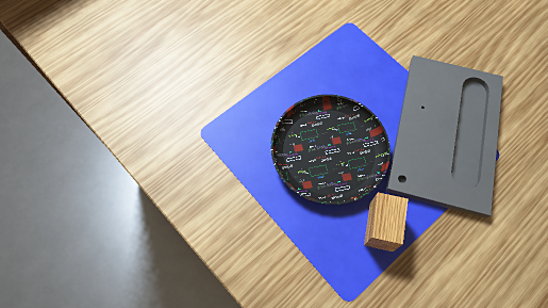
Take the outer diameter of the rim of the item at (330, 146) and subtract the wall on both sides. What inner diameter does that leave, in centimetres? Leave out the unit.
15
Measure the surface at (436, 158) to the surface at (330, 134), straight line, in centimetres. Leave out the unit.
15
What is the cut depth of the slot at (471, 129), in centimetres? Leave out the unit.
1
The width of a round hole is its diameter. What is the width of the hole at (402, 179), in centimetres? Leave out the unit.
1
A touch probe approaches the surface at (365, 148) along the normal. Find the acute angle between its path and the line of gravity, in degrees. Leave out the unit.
0
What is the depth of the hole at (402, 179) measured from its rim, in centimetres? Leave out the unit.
1
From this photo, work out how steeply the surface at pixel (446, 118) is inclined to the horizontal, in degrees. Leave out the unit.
0
